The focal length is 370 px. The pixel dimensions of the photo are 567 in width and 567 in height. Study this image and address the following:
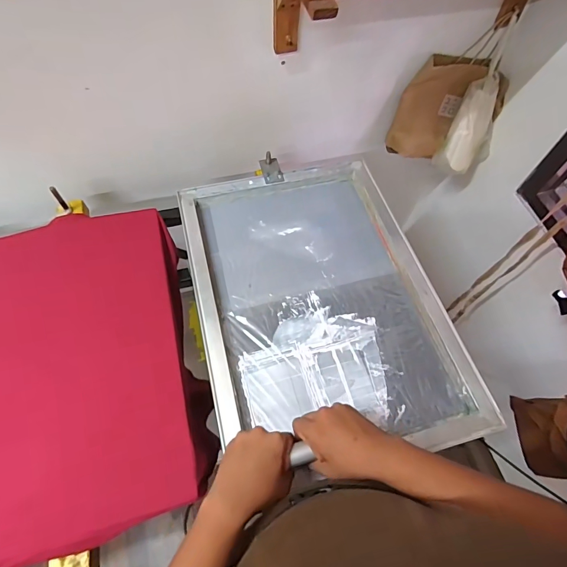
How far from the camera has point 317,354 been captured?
0.69 m

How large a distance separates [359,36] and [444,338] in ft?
2.31

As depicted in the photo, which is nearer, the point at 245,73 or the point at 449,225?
the point at 245,73

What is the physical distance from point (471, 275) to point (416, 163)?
1.494 feet

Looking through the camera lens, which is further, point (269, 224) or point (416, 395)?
point (269, 224)

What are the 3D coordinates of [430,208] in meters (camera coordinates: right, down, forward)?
(0.541, -0.278, 1.368)

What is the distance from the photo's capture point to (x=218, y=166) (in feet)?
3.44

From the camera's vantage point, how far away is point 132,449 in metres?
0.62

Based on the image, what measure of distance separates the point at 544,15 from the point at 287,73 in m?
0.59

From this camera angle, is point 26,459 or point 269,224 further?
point 269,224

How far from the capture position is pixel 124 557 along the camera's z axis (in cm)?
121.2

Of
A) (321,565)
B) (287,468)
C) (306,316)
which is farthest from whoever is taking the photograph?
(306,316)

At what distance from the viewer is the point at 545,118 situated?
34.89 inches

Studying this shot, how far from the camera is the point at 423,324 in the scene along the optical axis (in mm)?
730

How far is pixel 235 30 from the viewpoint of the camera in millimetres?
781

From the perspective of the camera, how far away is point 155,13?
0.74 meters

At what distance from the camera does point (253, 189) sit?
2.886ft

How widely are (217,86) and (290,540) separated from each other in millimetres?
910

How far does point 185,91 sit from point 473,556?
0.97m

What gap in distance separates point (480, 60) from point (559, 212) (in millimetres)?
433

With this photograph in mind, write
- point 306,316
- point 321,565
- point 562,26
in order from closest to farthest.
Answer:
point 321,565 → point 306,316 → point 562,26

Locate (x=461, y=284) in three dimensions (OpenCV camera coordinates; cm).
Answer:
(64.2, 0.3, 133.8)

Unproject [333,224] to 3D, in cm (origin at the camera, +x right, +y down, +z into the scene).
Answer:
(11.4, -13.5, 84.7)
